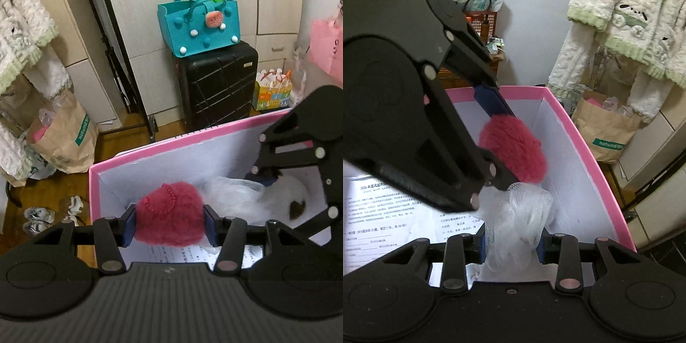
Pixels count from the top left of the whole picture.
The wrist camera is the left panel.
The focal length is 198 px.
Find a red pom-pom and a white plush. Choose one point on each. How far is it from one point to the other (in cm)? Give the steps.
Red pom-pom: at (169, 215), depth ≈ 13.3 cm
White plush: at (295, 195), depth ≈ 15.1 cm
Gap across the image ≈ 11.5 cm
Depth gap = 15.1 - 13.3 = 1.8 cm
Total distance = √(gap across the image² + depth gap²) = √(11.5² + 1.8²) = 11.6 cm
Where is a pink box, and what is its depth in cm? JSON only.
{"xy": [103, 172], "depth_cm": 17.1}
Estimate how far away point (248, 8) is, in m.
0.673
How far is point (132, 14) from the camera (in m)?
0.619
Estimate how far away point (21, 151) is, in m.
0.569
